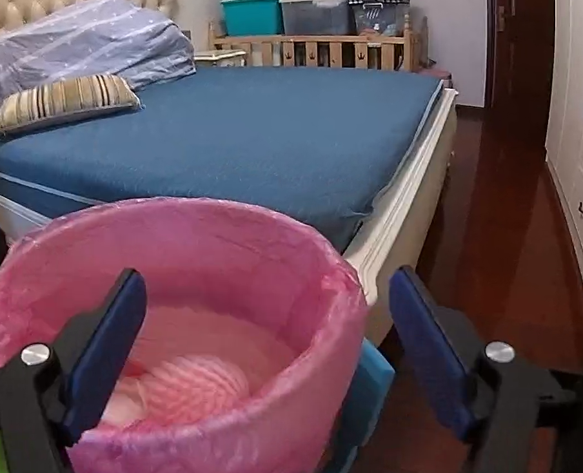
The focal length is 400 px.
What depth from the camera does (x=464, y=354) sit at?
86 millimetres

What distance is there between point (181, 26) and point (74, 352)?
3.265 m

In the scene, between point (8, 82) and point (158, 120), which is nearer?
point (158, 120)

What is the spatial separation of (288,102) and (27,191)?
0.892 metres

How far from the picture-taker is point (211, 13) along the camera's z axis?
9.883 ft

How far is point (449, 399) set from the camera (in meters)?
0.083

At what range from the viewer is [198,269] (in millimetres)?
339

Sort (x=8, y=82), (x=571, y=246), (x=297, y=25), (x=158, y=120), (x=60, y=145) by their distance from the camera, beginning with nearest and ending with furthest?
1. (x=60, y=145)
2. (x=158, y=120)
3. (x=8, y=82)
4. (x=571, y=246)
5. (x=297, y=25)

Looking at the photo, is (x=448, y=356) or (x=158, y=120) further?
(x=158, y=120)

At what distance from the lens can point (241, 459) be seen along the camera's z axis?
0.141 metres

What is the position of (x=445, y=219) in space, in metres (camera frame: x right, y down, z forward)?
(0.716, -0.062, 1.753)

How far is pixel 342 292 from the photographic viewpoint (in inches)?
8.19

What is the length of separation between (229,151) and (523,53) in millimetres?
3077

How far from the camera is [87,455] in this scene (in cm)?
12.7

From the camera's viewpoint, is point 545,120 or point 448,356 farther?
point 545,120

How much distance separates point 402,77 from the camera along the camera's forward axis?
67.56 inches

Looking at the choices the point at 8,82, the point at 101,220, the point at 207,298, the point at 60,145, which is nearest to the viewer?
the point at 101,220

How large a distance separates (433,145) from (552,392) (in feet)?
3.904

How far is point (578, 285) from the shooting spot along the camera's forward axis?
123.8 centimetres

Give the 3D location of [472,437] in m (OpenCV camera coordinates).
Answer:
(0.038, 0.044, 0.071)

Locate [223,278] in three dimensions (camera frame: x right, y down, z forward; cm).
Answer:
(-5.8, 3.7, 33.8)

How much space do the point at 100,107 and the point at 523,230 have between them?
182.3cm

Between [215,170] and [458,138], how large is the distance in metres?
2.524
